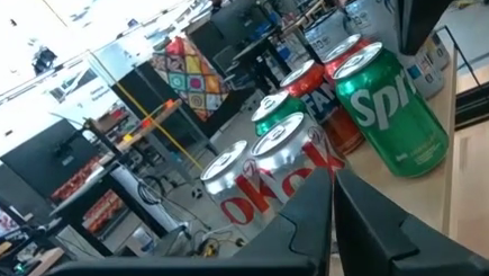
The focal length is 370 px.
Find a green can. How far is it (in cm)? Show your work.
Pixel: (389, 110)
Edge pixels: (352, 55), (430, 170)
Apparent span = √((430 − 352)² + (170 − 55)²) = 139 px
Actual span ≈ 12.7 cm
Distance from the camera = focal length × actual span ÷ apparent span = 370 × 12.7 ÷ 139 = 33.8 cm
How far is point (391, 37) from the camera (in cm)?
43.2
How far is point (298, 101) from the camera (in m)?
0.40
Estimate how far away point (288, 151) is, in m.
0.28
